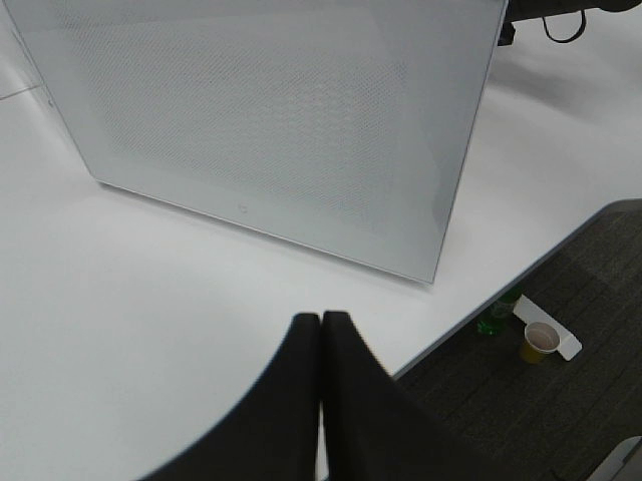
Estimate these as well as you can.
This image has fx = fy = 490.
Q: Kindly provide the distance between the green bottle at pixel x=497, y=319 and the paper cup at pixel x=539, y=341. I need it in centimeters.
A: 10.2
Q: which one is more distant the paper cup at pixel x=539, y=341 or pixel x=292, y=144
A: paper cup at pixel x=539, y=341
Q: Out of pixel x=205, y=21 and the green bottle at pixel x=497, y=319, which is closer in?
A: pixel x=205, y=21
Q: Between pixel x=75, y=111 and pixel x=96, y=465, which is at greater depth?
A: pixel x=75, y=111
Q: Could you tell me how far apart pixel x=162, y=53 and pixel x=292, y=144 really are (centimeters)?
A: 10.4
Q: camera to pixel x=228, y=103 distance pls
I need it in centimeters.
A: 33.7
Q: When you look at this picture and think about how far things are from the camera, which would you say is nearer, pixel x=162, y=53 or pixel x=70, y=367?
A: pixel x=162, y=53
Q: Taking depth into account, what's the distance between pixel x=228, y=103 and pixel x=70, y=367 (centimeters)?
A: 23.6
